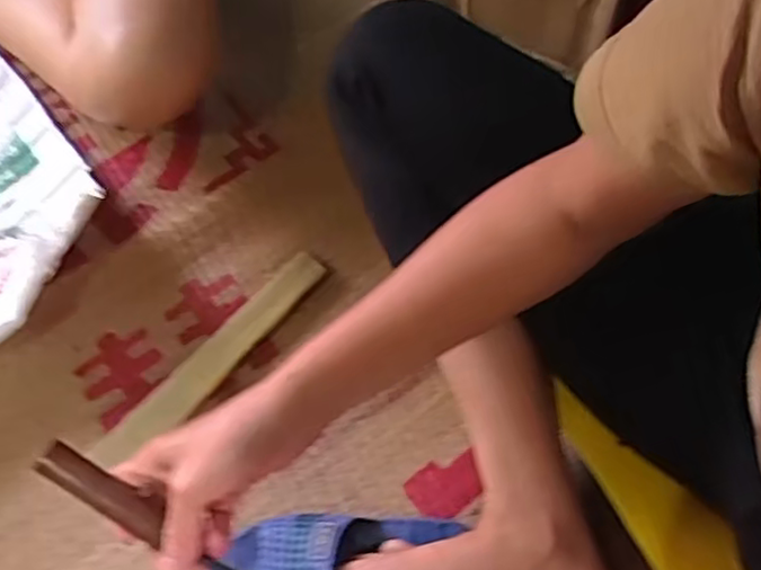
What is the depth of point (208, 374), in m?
0.68
